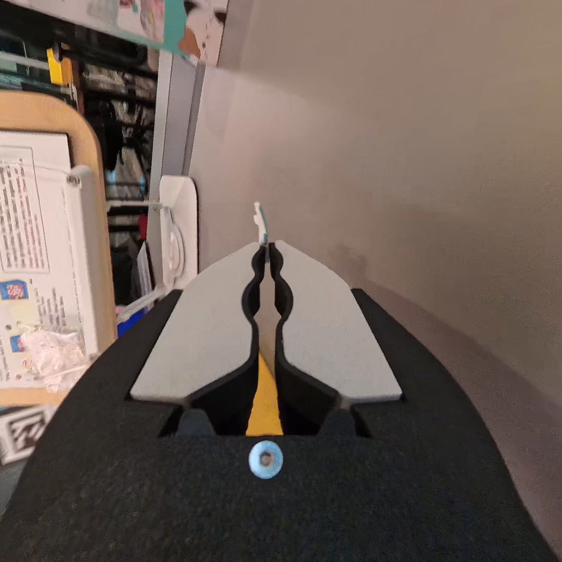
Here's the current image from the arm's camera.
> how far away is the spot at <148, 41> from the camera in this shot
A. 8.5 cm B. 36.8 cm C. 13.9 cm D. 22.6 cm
D. 22.6 cm
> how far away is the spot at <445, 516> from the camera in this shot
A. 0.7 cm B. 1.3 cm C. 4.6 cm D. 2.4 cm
C. 4.6 cm
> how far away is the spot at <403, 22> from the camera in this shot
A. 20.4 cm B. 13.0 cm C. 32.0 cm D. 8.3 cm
B. 13.0 cm
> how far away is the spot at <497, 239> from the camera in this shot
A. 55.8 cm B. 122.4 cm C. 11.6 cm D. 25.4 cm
C. 11.6 cm
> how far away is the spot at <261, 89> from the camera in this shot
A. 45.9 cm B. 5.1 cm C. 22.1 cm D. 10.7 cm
C. 22.1 cm
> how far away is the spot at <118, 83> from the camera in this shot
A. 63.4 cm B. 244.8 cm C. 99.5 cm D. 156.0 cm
B. 244.8 cm
